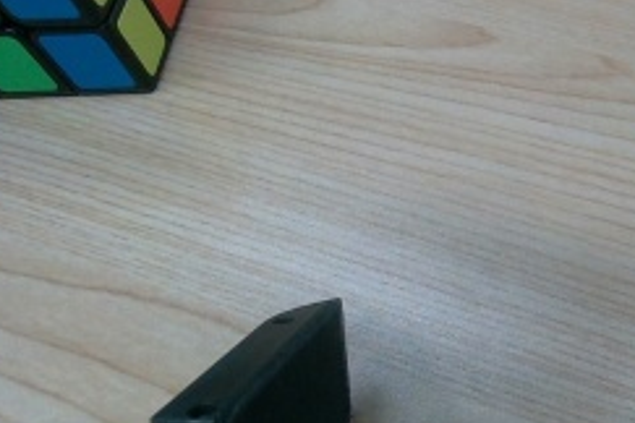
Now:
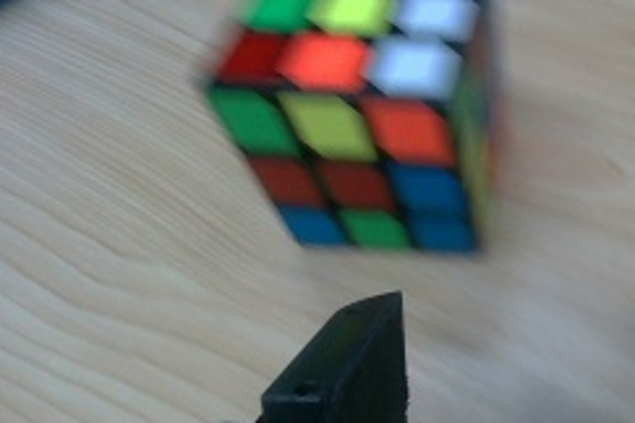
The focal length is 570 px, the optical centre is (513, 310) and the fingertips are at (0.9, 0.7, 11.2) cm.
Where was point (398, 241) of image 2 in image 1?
[46, 81]
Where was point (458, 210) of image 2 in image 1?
[83, 18]
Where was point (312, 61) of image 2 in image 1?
out of view
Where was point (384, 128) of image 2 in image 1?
out of view
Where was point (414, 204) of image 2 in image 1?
[22, 13]
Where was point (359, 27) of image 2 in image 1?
out of view
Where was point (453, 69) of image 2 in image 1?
out of view
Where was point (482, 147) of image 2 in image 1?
out of view
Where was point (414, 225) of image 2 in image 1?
[45, 49]
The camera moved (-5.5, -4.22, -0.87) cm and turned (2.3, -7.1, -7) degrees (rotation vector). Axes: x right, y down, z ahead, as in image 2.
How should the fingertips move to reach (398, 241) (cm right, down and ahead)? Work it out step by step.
Same point in image 1: (46, 81)
Lens distortion: small
Corrected for the turn = (46, 81) rotated by (-2.3, 7.1, 7) degrees = (186, 79)
Shift in x = 186 - 398 = -212 px
Pixels from centre = 186 - 513 = -327 px
Depth = (focal length * move right - pixels from centre * move ahead) / shift = (570 * (-5.5) - (-327) * (-0.87)) / (-212) = (-3135 - 284.49) / (-212) = -3419.49 / (-212) = 16.1 cm
Right of the camera = (x - centre x) * depth / focal length = (398 - 513) * 16.1 / 570 = -3.2 cm
Down from the camera = (y - centre y) * depth / focal length = (241 - 310) * 16.1 / 570 = -1.9 cm
Offset = (right, down, depth) - fingertips = (-3.2, -1.9, 16.1) - (0.9, 0.7, 11.2) = (-4.1, -2.6, 4.9) cm
Between the fingers? no
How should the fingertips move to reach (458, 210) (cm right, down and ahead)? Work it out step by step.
Same point in image 1: (83, 18)
Lens distortion: small
Corrected for the turn = (83, 18) rotated by (-2.3, 7.1, 7) degrees = (224, 26)
Shift in x = 224 - 458 = -234 px
Pixels from centre = 224 - 513 = -289 px
Depth = (focal length * move right - pixels from centre * move ahead) / shift = (570 * (-5.5) - (-289) * (-0.87)) / (-234) = (-3135 - 251.43) / (-234) = -3386.43 / (-234) = 14.5 cm
Right of the camera = (x - centre x) * depth / focal length = (458 - 513) * 14.5 / 570 = -1.4 cm
Down from the camera = (y - centre y) * depth / focal length = (210 - 310) * 14.5 / 570 = -2.5 cm
Offset = (right, down, depth) - fingertips = (-1.4, -2.5, 14.5) - (0.9, 0.7, 11.2) = (-2.3, -3.2, 3.3) cm
Between the fingers? no
